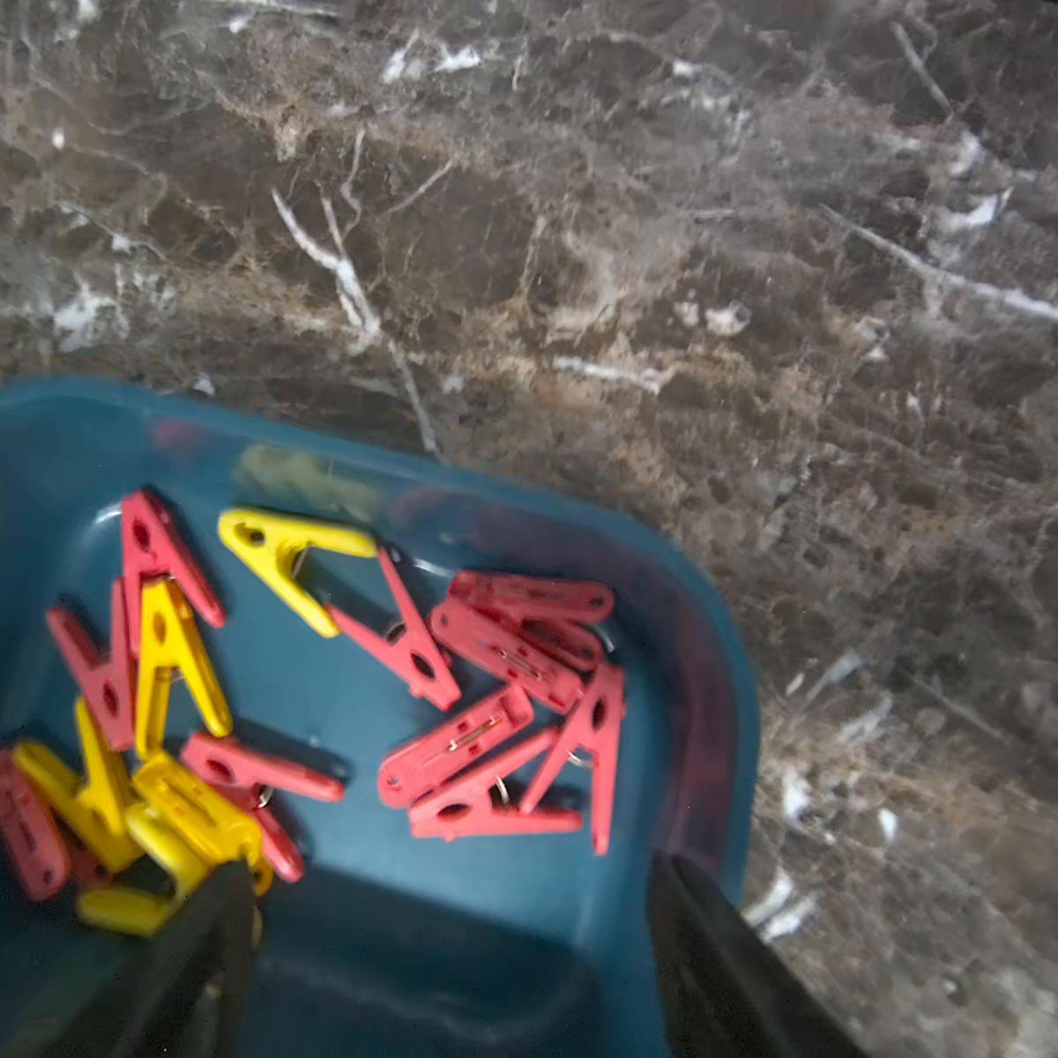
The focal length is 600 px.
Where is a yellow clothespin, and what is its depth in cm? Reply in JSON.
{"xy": [266, 538], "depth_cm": 21.7}
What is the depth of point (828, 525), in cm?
21.8
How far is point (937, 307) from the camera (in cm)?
23.0
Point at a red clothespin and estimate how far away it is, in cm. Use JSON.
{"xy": [430, 758], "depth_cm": 20.1}
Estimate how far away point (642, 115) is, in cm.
25.3
